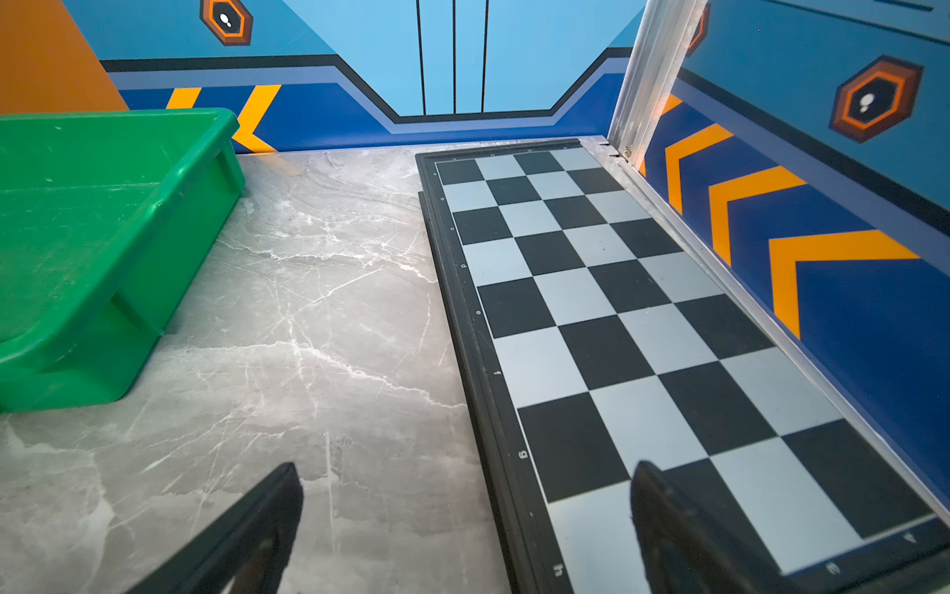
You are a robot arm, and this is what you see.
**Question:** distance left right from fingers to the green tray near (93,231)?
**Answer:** Left 31.9 centimetres.

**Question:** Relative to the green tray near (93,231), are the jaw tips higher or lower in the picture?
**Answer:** Lower.

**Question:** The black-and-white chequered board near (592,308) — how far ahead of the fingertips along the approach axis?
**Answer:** 10.1 centimetres.

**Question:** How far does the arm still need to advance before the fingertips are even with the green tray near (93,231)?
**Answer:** 20.9 centimetres.

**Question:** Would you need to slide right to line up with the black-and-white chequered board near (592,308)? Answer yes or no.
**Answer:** Yes.

